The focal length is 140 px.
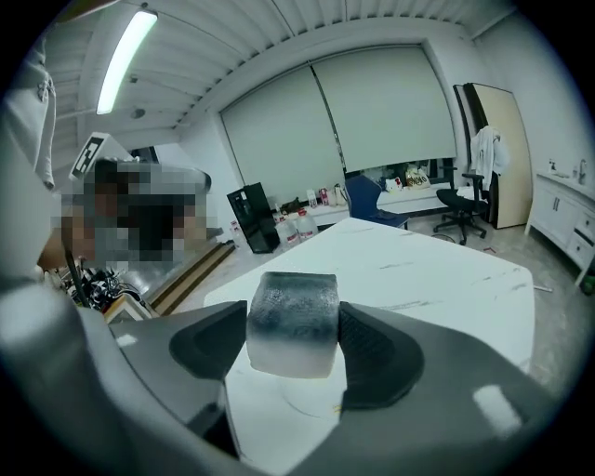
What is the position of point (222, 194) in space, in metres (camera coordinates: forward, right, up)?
(2.690, -1.495, 0.817)

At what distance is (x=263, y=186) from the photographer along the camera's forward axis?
2.526 metres

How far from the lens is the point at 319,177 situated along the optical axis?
2.178 metres

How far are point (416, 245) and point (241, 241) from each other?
246.9cm

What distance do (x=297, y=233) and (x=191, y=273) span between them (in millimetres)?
2086

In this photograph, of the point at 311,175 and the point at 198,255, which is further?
the point at 198,255

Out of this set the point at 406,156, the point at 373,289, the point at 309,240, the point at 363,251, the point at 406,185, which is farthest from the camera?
the point at 406,185

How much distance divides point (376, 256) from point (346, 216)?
1848 mm

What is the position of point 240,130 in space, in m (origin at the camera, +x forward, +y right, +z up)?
(2.112, -0.976, 1.869)

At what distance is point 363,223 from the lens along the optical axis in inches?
22.00

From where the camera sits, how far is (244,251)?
8.802 ft

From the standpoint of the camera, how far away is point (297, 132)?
6.289ft

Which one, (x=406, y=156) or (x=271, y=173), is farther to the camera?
(x=271, y=173)

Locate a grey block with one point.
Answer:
(290, 315)

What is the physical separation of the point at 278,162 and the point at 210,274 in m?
2.297

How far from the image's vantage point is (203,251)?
2.712m

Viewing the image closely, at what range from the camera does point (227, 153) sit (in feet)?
7.368

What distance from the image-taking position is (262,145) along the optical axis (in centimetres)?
215.9
